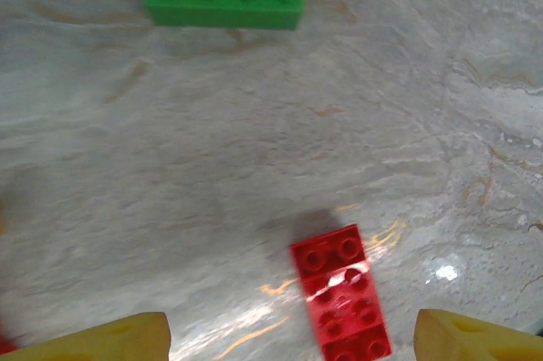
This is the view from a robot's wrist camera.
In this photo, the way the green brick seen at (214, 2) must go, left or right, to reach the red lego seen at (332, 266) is right.
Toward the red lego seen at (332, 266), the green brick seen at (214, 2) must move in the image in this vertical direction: down.
